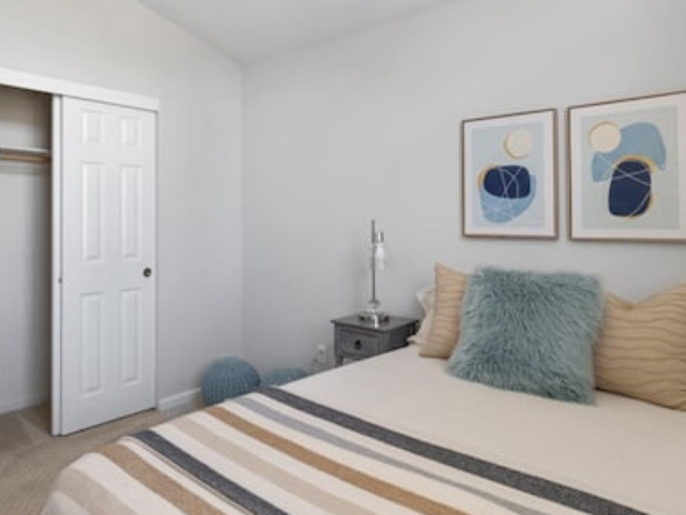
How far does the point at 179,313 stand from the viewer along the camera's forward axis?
11.7ft

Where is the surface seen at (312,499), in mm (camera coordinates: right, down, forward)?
(-74, 554, 1187)

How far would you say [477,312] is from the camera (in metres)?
2.25

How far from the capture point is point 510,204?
2.69 metres

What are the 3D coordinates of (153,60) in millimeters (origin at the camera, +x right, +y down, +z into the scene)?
(-1266, -1309, 3363)

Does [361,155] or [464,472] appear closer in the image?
[464,472]

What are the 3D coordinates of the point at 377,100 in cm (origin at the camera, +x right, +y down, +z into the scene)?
(20, -95, 319)

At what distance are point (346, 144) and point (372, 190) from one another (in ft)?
1.19

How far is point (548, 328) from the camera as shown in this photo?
2.04 m

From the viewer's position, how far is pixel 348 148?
333cm

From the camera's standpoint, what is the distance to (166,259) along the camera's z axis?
11.5 ft

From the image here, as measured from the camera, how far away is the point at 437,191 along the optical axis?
116 inches

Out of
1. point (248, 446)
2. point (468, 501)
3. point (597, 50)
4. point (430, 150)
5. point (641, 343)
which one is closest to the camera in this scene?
point (468, 501)

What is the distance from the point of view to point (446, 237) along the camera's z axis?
9.59 feet

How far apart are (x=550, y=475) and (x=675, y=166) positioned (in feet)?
5.11

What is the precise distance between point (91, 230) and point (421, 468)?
102 inches

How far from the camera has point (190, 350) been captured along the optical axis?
3658 mm

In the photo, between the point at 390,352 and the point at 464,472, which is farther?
the point at 390,352

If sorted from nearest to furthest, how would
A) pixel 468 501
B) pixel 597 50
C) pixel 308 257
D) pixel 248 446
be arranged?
1. pixel 468 501
2. pixel 248 446
3. pixel 597 50
4. pixel 308 257

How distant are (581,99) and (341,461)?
2011 mm

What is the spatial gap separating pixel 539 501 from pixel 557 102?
1947 mm

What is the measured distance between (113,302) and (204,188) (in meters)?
1.05

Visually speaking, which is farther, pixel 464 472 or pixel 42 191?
pixel 42 191
